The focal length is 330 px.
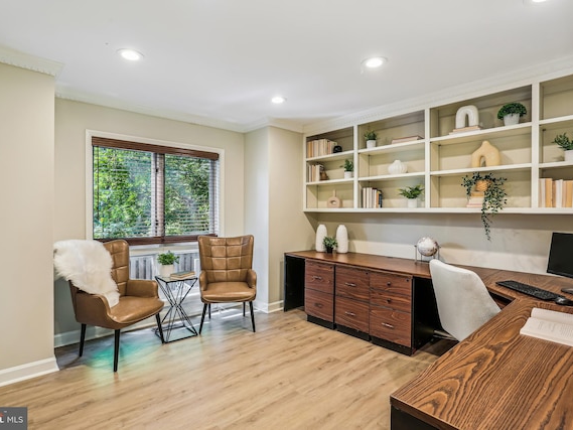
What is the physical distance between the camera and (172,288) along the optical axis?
381cm

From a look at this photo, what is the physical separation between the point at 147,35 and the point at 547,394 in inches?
106

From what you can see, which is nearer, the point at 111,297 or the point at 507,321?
the point at 507,321

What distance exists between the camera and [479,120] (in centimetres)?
318

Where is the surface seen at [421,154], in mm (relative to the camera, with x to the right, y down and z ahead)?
(1472, -661, 3592)

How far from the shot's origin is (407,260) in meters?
3.62

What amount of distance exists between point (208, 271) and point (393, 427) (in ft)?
10.1

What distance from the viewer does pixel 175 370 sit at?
104 inches

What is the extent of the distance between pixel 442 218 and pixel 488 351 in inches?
95.7

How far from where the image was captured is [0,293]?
235 cm

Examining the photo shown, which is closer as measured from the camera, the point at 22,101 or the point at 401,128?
the point at 22,101

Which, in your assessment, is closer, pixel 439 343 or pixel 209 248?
pixel 439 343

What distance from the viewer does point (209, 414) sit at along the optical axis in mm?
2088

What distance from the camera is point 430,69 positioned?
2699 millimetres

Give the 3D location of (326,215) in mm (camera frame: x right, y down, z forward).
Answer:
(567, -1, 4626)

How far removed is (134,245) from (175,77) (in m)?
1.85

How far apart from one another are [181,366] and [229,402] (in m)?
0.70

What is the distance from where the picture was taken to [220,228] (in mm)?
4283

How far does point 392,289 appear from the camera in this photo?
9.98ft

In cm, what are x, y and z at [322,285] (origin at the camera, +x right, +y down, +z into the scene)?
(40, 79, 367)

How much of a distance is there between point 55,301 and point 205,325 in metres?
1.49

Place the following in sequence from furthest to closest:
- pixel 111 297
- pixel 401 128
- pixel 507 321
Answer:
pixel 401 128
pixel 111 297
pixel 507 321

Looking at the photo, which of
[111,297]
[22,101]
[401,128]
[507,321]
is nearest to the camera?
[507,321]
